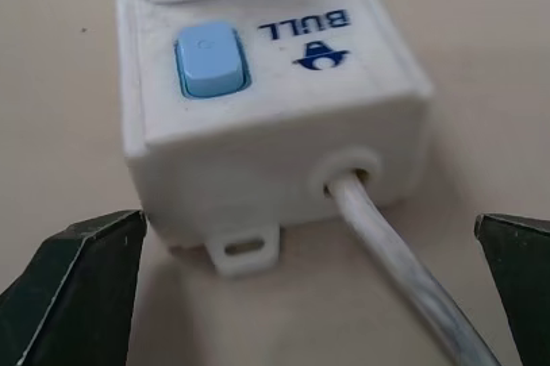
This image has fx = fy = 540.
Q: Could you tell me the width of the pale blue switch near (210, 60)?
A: 1.3 centimeters
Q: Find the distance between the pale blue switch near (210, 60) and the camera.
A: 9.6 centimeters
